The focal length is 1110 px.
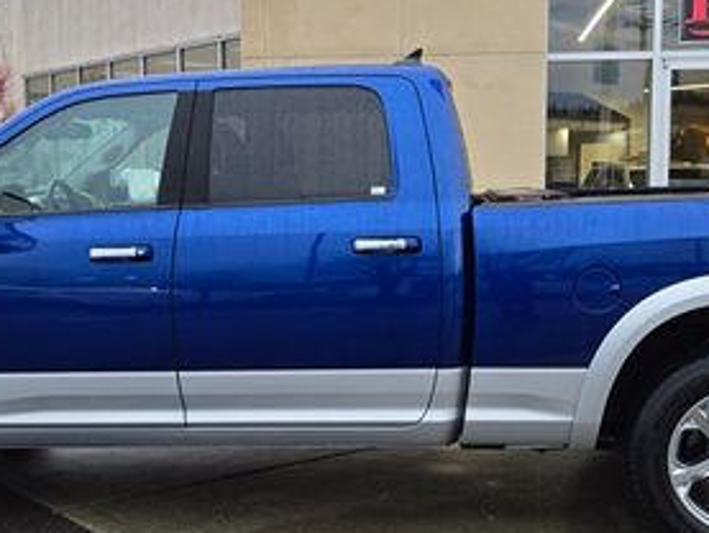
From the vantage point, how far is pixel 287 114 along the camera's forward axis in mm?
4723

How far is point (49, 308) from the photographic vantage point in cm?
453

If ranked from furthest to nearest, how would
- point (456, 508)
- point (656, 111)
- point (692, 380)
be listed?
point (656, 111)
point (456, 508)
point (692, 380)

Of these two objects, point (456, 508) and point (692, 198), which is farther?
point (456, 508)

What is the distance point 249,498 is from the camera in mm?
5392

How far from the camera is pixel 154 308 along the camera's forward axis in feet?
14.8

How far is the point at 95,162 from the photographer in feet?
15.5

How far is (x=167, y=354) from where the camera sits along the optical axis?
4537 millimetres

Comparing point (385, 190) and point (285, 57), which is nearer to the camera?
point (385, 190)

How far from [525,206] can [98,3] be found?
17.9 m

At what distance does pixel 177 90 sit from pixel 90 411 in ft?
4.65

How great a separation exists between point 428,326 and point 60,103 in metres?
1.85

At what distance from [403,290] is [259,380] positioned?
2.31ft

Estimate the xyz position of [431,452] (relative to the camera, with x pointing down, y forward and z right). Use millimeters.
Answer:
(1057, 6278, 435)

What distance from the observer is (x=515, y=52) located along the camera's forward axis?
979 cm

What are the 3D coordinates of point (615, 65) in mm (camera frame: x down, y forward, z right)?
(-1776, 9901, 2310)

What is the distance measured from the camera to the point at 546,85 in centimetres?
986

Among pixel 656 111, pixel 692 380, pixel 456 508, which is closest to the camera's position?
pixel 692 380

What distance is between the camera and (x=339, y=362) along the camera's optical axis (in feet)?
14.8

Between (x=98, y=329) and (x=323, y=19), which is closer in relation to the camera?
(x=98, y=329)

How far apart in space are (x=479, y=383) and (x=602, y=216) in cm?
82

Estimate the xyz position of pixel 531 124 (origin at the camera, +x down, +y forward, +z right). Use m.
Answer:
(-1.25, 9.84, 1.56)

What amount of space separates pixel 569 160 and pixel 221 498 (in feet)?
18.7
